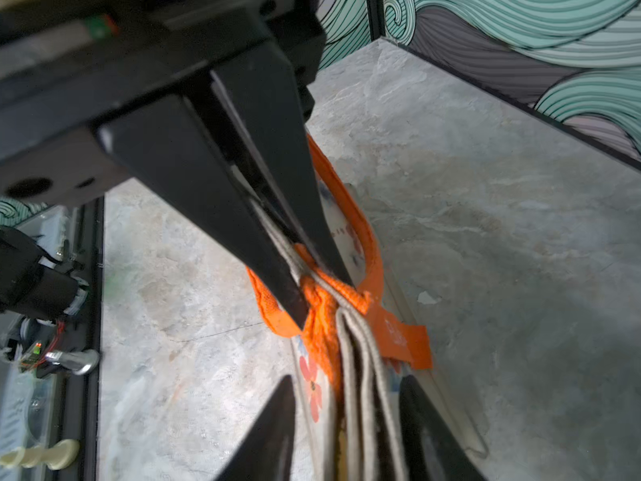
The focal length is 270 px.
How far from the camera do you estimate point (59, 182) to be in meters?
0.079

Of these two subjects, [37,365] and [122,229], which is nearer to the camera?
[37,365]

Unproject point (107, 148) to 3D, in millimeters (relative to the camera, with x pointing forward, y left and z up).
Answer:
(69, 51, 21)

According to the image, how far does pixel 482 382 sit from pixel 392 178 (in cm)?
27.9

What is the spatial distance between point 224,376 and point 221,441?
0.195ft

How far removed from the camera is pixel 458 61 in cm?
51.8

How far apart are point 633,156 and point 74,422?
0.784 metres

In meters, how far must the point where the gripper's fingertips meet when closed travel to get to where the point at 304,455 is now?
0.222

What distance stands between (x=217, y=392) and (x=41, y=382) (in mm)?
264

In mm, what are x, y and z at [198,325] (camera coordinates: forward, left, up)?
(371, 159, -105)

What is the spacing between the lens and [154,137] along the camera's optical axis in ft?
0.233

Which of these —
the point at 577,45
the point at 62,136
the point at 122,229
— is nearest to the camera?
the point at 62,136

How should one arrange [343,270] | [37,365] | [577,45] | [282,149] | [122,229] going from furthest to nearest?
1. [122,229]
2. [37,365]
3. [577,45]
4. [343,270]
5. [282,149]

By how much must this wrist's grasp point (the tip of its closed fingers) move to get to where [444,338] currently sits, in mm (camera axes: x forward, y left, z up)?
(186, -126, -48)

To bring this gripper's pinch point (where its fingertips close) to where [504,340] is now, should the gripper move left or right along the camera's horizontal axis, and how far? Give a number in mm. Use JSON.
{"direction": "right", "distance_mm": 182}

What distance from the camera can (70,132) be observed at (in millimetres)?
65

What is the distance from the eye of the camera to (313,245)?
0.098 meters

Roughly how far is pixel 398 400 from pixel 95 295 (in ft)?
1.723

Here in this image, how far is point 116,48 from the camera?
6.7 centimetres

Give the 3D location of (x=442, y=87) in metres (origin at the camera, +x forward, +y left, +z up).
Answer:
(0.509, -0.240, 0.280)

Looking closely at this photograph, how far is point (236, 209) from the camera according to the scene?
3.31 inches

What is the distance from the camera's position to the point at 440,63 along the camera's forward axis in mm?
554

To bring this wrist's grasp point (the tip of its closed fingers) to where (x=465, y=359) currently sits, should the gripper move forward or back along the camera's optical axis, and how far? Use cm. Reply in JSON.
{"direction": "forward", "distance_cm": 17.0}

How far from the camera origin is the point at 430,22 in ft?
1.782

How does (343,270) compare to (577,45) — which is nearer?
(343,270)

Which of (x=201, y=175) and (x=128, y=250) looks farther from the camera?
(x=128, y=250)
